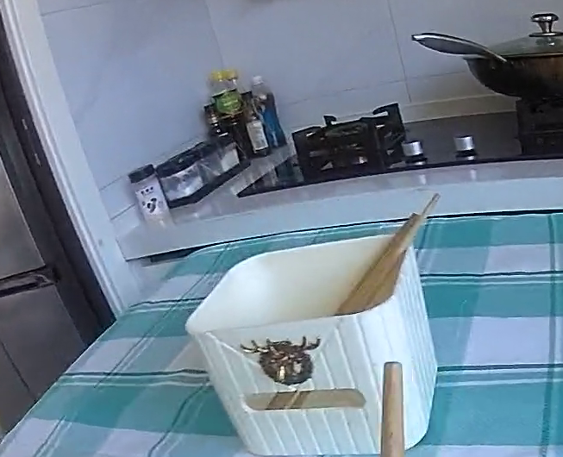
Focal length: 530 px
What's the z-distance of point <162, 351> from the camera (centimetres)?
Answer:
65.2
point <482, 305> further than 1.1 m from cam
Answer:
No.
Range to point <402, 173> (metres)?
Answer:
0.844
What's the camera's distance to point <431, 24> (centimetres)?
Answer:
118.4
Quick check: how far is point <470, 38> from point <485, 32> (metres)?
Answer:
0.040
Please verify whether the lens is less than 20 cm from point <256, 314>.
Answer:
No.
